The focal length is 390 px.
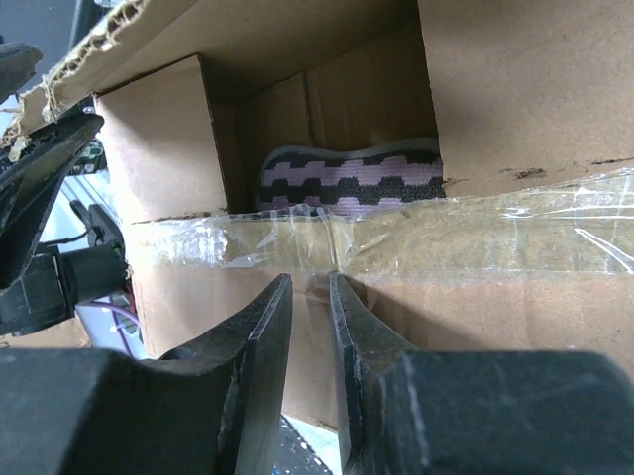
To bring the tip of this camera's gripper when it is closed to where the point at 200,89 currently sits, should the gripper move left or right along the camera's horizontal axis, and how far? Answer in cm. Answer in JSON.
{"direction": "left", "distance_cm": 4.9}

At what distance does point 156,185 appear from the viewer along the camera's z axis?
198 millimetres

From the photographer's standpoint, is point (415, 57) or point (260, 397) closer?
point (260, 397)

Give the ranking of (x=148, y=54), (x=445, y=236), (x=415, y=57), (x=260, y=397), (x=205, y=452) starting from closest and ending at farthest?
(x=205, y=452)
(x=260, y=397)
(x=445, y=236)
(x=148, y=54)
(x=415, y=57)

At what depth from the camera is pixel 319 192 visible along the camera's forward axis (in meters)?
0.213

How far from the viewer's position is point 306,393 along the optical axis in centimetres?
16.0

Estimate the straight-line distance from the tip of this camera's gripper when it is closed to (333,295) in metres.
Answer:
0.024

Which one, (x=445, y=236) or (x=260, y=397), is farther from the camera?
(x=445, y=236)

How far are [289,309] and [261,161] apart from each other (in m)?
0.128

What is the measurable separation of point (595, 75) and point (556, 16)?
0.062 ft

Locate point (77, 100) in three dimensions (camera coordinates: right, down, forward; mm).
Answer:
(-111, -61, 174)

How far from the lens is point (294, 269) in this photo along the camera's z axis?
154 millimetres

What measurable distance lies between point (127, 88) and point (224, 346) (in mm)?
170

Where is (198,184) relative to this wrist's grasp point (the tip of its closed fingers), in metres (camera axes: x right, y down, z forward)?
(-0.052, -0.042, 0.029)

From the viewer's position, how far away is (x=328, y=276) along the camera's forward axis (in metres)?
0.144

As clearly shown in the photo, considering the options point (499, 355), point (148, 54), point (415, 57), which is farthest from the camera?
point (415, 57)

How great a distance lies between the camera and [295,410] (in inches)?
6.50

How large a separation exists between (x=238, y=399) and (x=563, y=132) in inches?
4.03

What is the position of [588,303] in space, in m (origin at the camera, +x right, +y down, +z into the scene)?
(0.067, 0.017, 0.098)

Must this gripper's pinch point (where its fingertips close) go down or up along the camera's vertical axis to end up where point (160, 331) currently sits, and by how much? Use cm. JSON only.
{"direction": "down", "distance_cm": 3.6}

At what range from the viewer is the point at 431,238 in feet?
0.391

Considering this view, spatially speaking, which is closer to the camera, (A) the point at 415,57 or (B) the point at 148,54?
(B) the point at 148,54

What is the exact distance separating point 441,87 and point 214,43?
10.2 cm

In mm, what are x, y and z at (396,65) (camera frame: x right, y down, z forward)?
(36, -85, 194)

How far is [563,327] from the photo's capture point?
102 millimetres

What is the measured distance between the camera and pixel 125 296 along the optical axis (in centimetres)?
48.0

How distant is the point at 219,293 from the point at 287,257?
49mm
